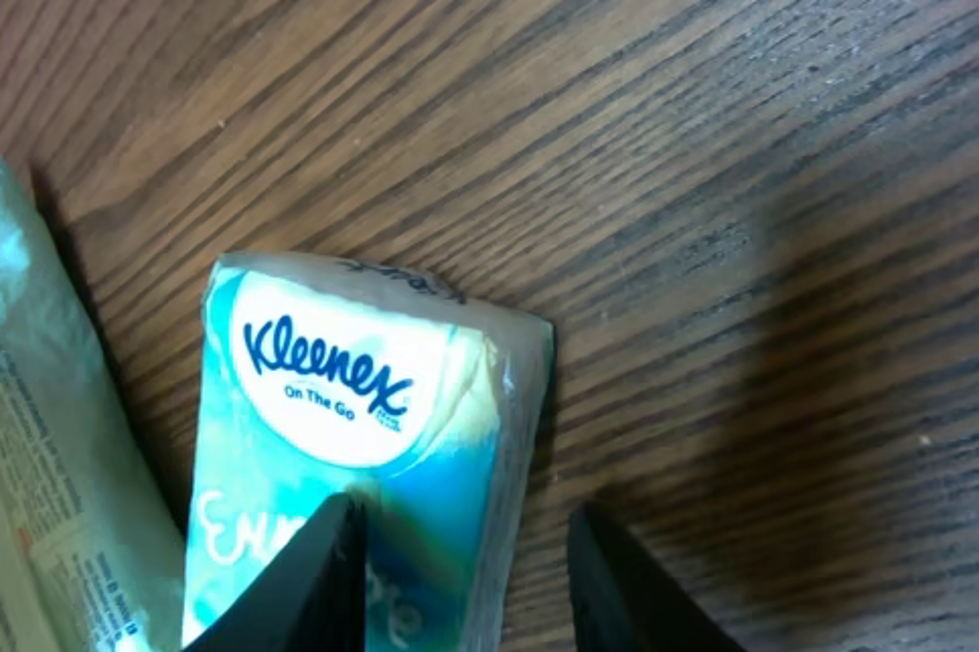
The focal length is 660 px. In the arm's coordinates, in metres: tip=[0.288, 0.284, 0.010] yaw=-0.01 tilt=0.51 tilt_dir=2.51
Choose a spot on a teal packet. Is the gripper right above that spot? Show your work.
Teal packet: pixel (373, 393)
Spot straight below the gripper: (485, 531)
Gap right in the picture: about -0.013 m
Gap up in the picture: about 0.021 m
Picture right, in the arm's axes = (cos(yaw), sin(yaw)) = (cos(-0.01), sin(-0.01)) = (1.000, -0.010)
Picture up, in the arm's axes = (-sin(yaw), cos(yaw)) = (0.010, 1.000)
Move = gap right * picture right + gap up * picture up = -0.013 * (1.000, -0.010) + 0.021 * (0.010, 1.000) = (-0.013, 0.021) m
Target = tip + move = (0.288, 0.284) + (-0.013, 0.021) = (0.275, 0.305) m
Distance to move = sqrt((-0.013)^2 + 0.021^2) = 0.025 m
Lined up (within 0.02 m)? 0.025 >= 0.02, so no
